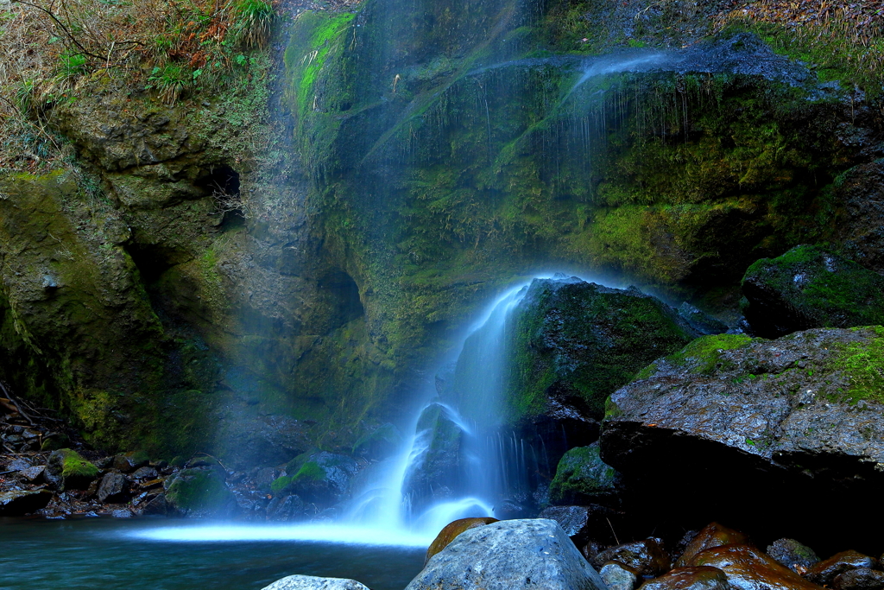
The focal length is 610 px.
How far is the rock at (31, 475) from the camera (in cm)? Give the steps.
Endpoints: (17, 473), (44, 473)
Actual span ~ 37.3 cm
Span in pixels = 44 - 17 = 27 px
Depth = focal length * actual span / span in pixels = 610 * 37.3 / 27 = 842.7 cm
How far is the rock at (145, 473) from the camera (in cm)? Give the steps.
Endpoints: (130, 475), (157, 471)
Actual span ~ 41.2 cm
Span in pixels = sqrt((157 - 130)**2 + (475 - 471)**2) = 27 px
Depth = focal length * actual span / span in pixels = 610 * 41.2 / 27 = 930.8 cm
